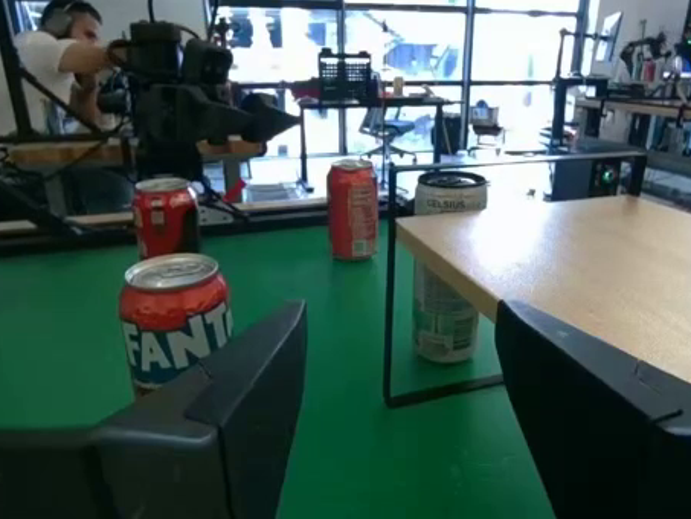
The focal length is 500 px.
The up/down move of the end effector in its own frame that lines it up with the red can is 9.6 cm down.
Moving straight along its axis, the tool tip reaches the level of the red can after 16.4 cm.
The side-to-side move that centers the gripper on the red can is 12.6 cm left.
